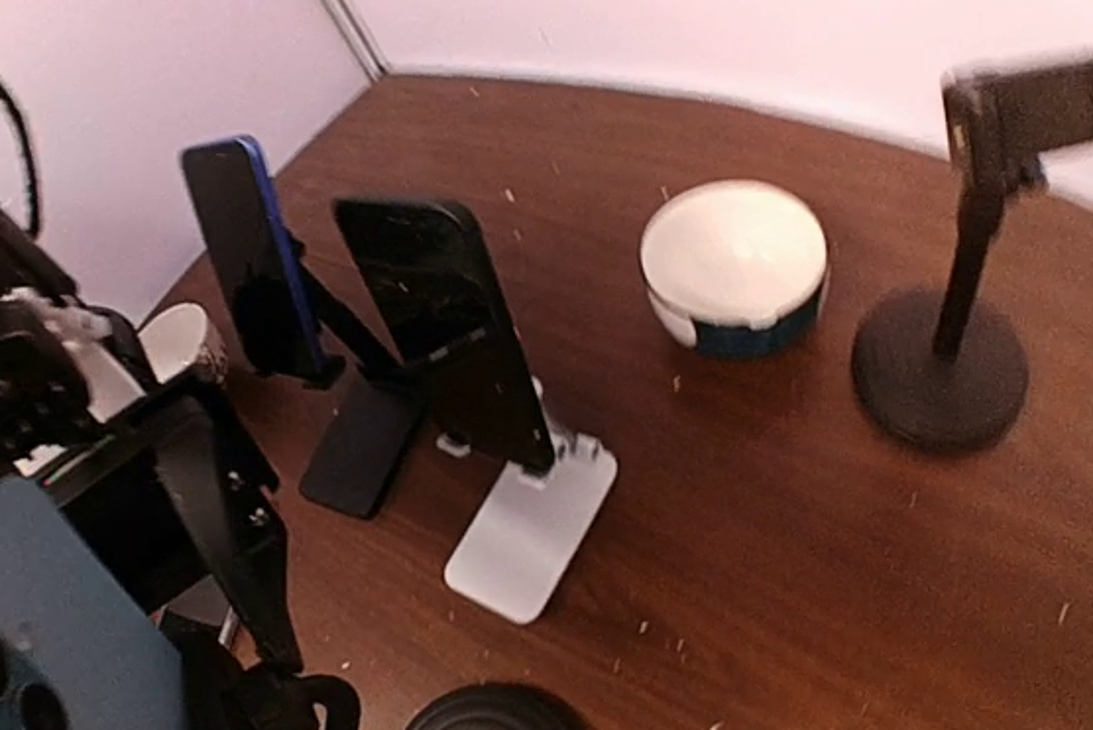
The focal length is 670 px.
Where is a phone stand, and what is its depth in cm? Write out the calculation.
Position in the image: (519, 544)
Edges: (484, 607), (580, 435)
Apparent size = √((580 - 484)² + (607 - 435)²) = 197 px
Actual size ≈ 11.3 cm
Distance from the camera = focal length × actual size / apparent size = 670 × 11.3 / 197 = 38.4 cm
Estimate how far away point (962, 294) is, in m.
0.273
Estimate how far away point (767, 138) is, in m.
0.482
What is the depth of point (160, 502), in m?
0.202
